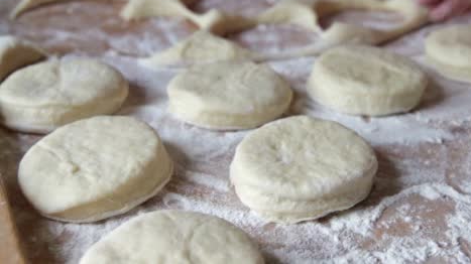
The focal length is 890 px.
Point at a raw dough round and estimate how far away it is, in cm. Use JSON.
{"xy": [95, 168], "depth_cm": 45.5}
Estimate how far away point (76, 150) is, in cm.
46.7
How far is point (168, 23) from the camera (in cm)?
63.6
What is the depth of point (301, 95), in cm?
54.9
